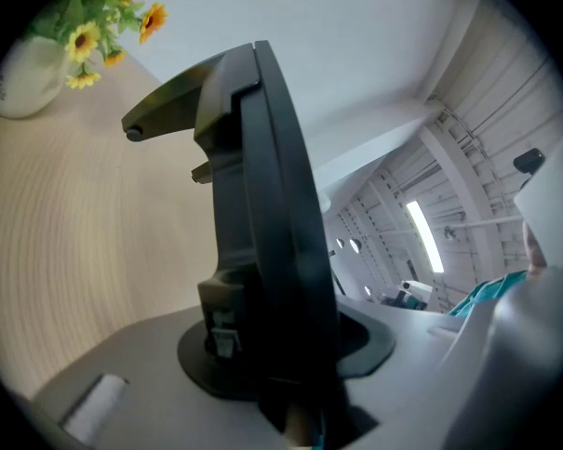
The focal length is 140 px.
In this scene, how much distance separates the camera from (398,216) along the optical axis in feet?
7.783

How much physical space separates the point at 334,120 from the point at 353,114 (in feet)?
0.551

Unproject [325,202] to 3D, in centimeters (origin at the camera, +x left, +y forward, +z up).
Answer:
(-48.2, 150.7, 25.2)

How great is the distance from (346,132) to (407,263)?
3.484 meters

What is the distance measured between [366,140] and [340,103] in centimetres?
30.0

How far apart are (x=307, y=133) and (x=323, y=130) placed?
4.98 inches

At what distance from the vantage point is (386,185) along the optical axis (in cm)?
242.1

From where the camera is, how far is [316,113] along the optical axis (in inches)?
27.61

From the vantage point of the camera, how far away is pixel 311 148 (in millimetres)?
868

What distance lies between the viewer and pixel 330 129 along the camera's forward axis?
2.783ft

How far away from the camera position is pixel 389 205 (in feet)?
8.080

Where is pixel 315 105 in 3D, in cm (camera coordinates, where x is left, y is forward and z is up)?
(-19.4, 64.1, 66.9)

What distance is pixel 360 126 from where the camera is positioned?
0.803 meters

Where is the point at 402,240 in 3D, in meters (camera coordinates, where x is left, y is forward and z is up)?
(-2.673, 2.560, -0.328)

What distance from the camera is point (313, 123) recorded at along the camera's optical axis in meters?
0.767

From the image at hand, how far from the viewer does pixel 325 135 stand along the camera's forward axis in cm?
85.5
